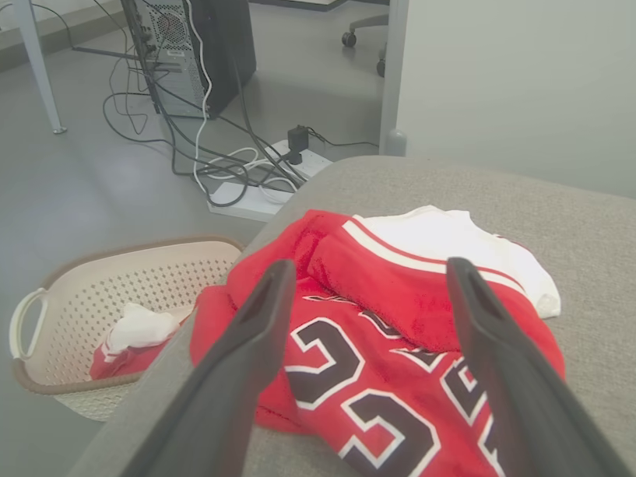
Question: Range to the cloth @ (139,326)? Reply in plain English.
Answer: The image puts the cloth @ (139,326) at a depth of 62.8 cm.

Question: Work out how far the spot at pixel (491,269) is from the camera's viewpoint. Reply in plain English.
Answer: The distance between the camera and the spot at pixel (491,269) comes out to 20.1 cm.

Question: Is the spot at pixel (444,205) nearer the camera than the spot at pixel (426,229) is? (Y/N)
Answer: N.

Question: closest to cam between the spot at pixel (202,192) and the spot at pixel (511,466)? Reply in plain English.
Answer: Of the spot at pixel (202,192) and the spot at pixel (511,466), the camera is closer to the spot at pixel (511,466).

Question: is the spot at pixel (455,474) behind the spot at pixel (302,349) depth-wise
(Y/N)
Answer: N.

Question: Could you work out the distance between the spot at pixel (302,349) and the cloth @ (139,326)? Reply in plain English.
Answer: From the spot at pixel (302,349) to the cloth @ (139,326) it is 52.1 cm.

